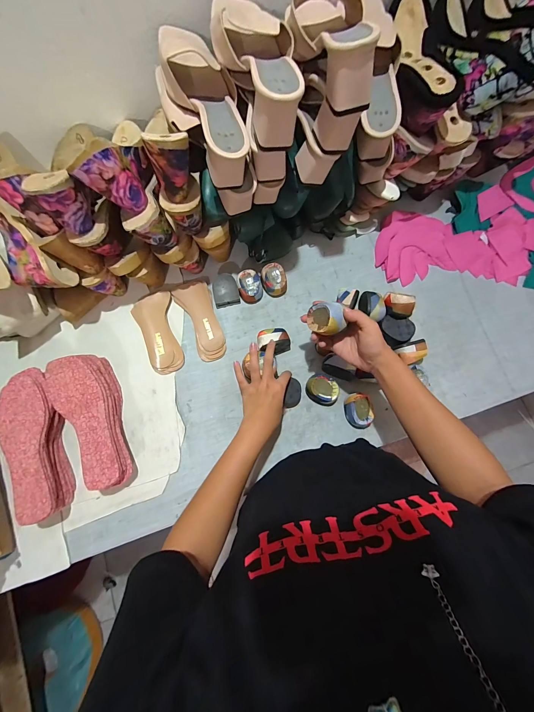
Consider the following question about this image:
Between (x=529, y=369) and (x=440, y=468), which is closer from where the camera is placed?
(x=440, y=468)

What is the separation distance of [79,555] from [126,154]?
0.668 meters

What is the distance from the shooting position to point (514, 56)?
15.39 inches

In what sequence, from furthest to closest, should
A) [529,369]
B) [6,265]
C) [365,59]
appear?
[529,369]
[6,265]
[365,59]

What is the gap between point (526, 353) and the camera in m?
0.580

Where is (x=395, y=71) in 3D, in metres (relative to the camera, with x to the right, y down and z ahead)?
(0.193, -0.429, 0.434)

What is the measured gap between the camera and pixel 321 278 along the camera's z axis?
62.1cm

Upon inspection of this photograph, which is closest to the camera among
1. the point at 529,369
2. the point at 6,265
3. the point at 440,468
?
the point at 440,468

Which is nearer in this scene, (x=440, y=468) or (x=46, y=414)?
(x=440, y=468)

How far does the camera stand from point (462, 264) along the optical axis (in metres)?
0.607

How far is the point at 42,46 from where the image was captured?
15.33 inches

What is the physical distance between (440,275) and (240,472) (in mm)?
560

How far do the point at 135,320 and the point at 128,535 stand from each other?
0.397m

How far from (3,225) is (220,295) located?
14.09 inches

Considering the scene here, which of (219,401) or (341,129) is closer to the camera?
(341,129)

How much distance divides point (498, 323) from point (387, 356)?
1.160ft

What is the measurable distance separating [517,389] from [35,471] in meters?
0.881

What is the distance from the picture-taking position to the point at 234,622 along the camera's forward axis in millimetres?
182

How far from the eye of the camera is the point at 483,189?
0.607 m

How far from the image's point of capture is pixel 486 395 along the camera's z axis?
0.551 meters

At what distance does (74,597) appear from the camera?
3.796 feet

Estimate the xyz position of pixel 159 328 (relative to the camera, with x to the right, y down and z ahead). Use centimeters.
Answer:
(-21.8, -5.5, 58.1)

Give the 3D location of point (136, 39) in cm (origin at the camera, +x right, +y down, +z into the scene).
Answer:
(-18.7, -45.3, 41.3)
